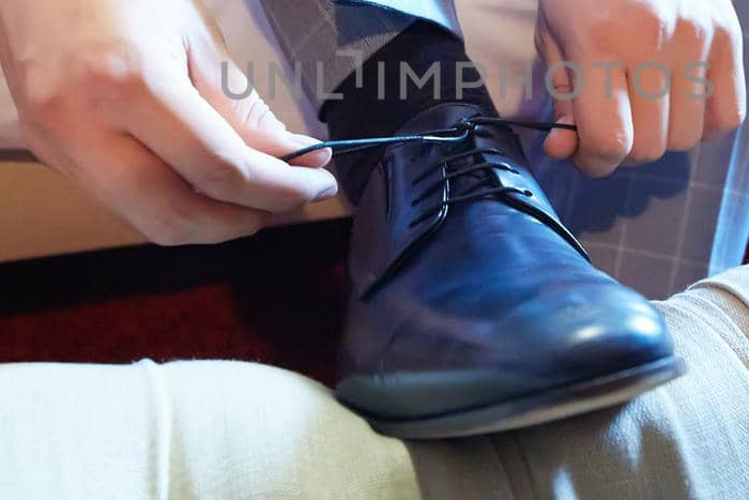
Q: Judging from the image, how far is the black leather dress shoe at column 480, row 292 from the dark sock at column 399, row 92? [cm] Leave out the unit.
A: 16.4
